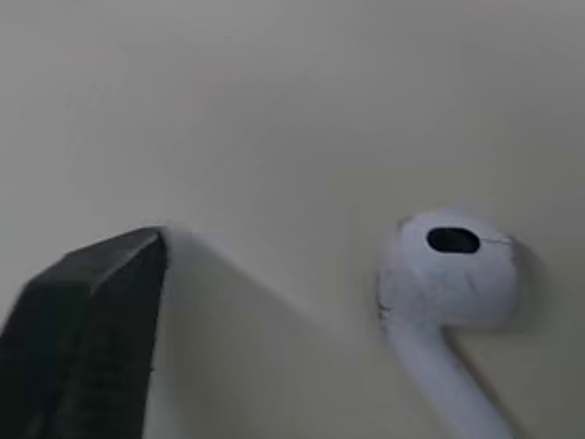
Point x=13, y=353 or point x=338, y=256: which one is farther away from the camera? point x=338, y=256
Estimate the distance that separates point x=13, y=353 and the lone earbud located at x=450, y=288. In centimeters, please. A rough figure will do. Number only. 5
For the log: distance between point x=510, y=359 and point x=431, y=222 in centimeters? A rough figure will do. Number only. 2
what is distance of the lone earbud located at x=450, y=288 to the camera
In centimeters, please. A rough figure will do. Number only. 10
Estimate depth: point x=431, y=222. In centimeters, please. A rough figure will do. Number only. 10
